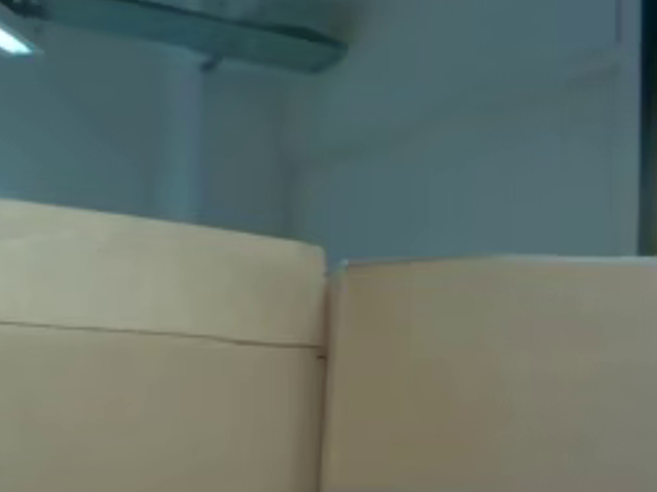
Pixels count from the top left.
<question>Where along the depth axis is the spot at pixel 485,103, counting from the camera, in m? Number only.</question>
<answer>2.74</answer>
<question>Please compute the straight-line distance between the spot at pixel 548,179 and the spot at pixel 642,412. I need it in m. Number only.</question>
<answer>1.84</answer>
<question>Is the spot at pixel 223,210 located more distant from the camera compared to the spot at pixel 548,179?</question>
<answer>Yes</answer>
<question>The spot at pixel 64,482 or the spot at pixel 278,74: which one is nearer the camera?</question>
<answer>spot at pixel 64,482</answer>
<question>The spot at pixel 142,35 nearer to the lens than the spot at pixel 642,412?</question>
<answer>No</answer>
<question>So how far is the spot at pixel 64,482 from the spot at pixel 223,210, in m? Number only.</question>
<answer>2.64</answer>
